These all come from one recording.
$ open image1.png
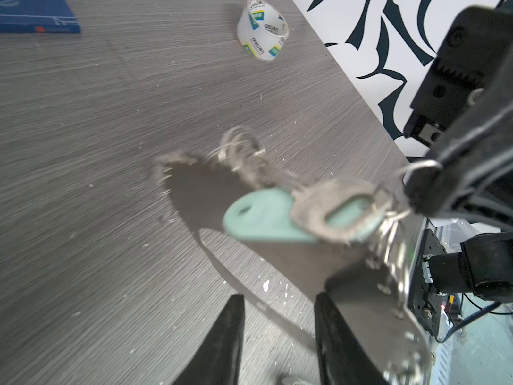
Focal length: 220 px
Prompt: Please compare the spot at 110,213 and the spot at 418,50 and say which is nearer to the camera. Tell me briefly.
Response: The spot at 110,213, it seems.

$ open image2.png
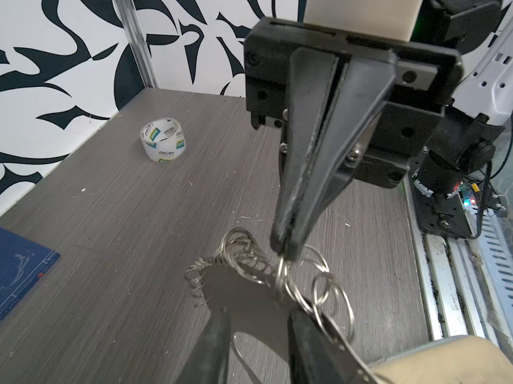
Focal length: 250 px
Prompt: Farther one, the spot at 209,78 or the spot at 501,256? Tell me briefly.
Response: The more distant is the spot at 209,78.

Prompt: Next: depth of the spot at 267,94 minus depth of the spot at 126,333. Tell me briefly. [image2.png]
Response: About -18.7 centimeters.

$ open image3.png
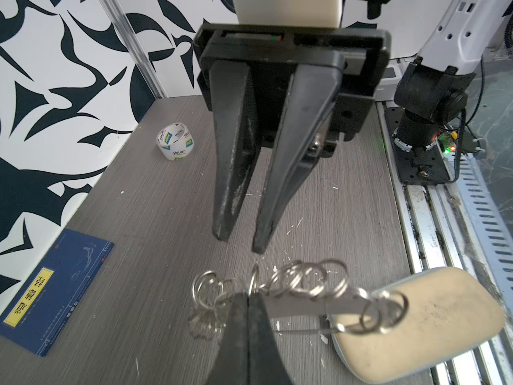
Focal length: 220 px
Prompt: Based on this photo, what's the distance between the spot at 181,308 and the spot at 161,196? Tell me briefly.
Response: Estimated: 24.3 centimeters.

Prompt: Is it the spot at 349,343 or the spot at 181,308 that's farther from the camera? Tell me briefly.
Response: The spot at 181,308, I'd say.

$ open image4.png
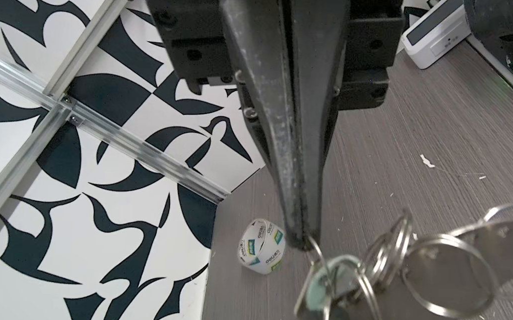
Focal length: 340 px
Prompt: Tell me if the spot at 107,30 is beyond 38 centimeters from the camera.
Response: Yes

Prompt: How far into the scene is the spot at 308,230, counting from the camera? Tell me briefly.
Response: The depth is 10.1 centimeters.

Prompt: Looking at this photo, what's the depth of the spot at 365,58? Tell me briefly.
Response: 14.6 centimeters or so.

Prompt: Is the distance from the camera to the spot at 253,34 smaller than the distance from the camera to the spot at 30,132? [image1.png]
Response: No

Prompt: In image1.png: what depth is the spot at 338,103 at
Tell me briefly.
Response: Maybe 46.8 centimeters.

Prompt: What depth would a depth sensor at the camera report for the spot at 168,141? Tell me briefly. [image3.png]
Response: Close to 56.2 centimeters.

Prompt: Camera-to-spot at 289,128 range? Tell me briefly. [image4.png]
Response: Around 10.6 centimeters.

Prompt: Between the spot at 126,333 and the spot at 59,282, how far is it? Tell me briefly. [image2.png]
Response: Straight line: 14.1 centimeters.

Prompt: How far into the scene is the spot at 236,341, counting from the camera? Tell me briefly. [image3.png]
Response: Depth: 6.9 centimeters.

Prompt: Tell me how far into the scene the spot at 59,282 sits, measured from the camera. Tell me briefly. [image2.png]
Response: The spot at 59,282 sits about 37.6 centimeters away.

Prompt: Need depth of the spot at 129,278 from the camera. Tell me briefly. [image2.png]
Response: It's roughly 37.4 centimeters from the lens.

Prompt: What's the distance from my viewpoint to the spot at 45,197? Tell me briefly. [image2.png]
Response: 48.9 centimeters from the camera.

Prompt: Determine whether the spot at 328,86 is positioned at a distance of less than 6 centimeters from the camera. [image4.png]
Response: No

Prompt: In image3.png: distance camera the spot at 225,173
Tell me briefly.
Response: The camera is 10.0 centimeters from the spot at 225,173.

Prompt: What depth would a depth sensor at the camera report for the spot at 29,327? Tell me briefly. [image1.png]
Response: Its depth is about 17.0 centimeters.

